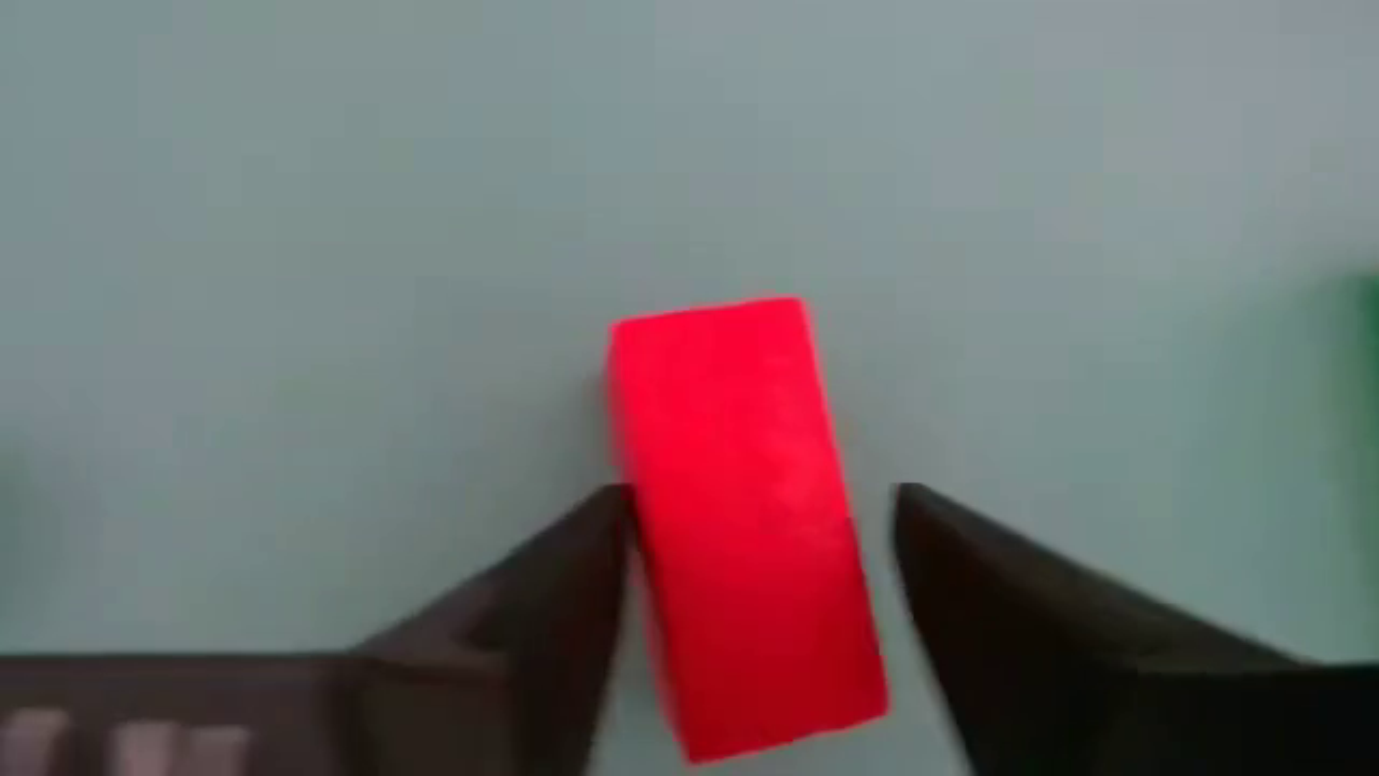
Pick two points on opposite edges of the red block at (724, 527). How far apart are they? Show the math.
Actual size ≈ 2.8 cm
Endpoints: (643, 544), (846, 504)
Apparent size = √((846 − 643)² + (544 − 504)²) = 207 px
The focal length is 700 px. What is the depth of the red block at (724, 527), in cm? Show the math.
Depth = focal length × actual size / apparent size = 700 × 2.8 / 207 = 9.5 cm
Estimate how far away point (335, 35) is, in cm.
13.2
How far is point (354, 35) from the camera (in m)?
0.13
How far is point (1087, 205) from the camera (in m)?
0.15
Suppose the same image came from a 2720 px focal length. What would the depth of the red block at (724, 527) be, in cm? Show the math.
Depth = focal length × actual size / apparent size = 2720 × 2.8 / 207 = 36.8 cm
